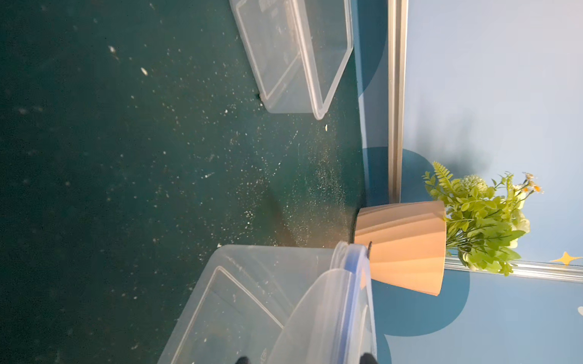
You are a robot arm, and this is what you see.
<question>Give the 3D distance separating pixel (x=404, y=355) and pixel (x=226, y=204).</question>
<answer>Somewhere around 717 millimetres.</answer>
<question>Along the camera's optical axis, how much farther is pixel (x=404, y=355) than pixel (x=226, y=204)?</question>
<answer>By about 466 millimetres.</answer>
<question>Is pixel (x=415, y=5) nearer the camera than pixel (x=159, y=23), or is it the reverse?</question>
<answer>That would be pixel (x=159, y=23).</answer>
<question>How far does the camera sit from pixel (x=376, y=212)?</question>
<answer>Its depth is about 533 millimetres.</answer>
<question>What distance separates pixel (x=570, y=353) from the camera?</question>
<answer>It's roughly 532 millimetres from the lens.</answer>
<question>Could you tell me how far apart pixel (x=570, y=353) and pixel (x=415, y=5) really are?</question>
<answer>~808 millimetres</answer>
<question>Is pixel (x=275, y=47) less than 400 millimetres away from where the picture was taken?</question>
<answer>yes</answer>
<question>Straight-line distance, pixel (x=275, y=47) to pixel (x=159, y=23)?</question>
<answer>I get 71 millimetres.</answer>
